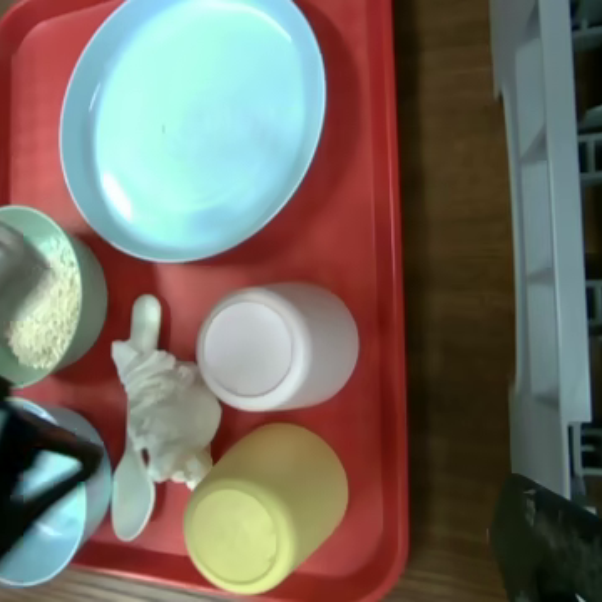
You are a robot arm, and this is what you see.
Relative to where the jaws point in the wrist view, the blue plate at (x=191, y=117) is 3.2 centimeters up.
To be level with the blue plate at (x=191, y=117), the gripper must still advance 30.2 centimeters.
